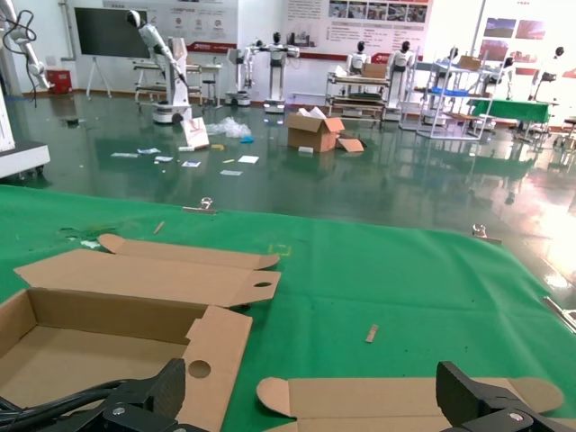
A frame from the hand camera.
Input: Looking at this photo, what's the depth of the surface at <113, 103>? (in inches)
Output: 215.8 in
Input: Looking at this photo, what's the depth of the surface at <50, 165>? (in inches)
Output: 120.8 in
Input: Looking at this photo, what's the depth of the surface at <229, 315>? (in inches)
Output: 15.1 in
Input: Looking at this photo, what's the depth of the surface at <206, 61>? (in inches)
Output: 217.2 in
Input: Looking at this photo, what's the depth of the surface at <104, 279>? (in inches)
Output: 17.9 in
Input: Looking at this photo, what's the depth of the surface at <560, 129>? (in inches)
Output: 197.6 in
